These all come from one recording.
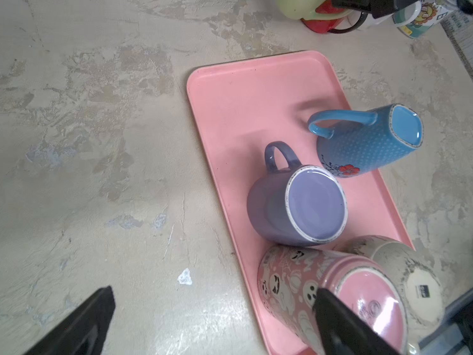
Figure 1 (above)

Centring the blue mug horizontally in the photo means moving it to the left.
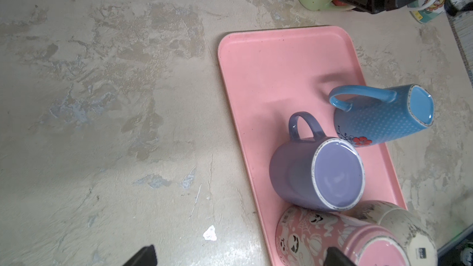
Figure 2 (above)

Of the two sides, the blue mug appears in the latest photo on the right.
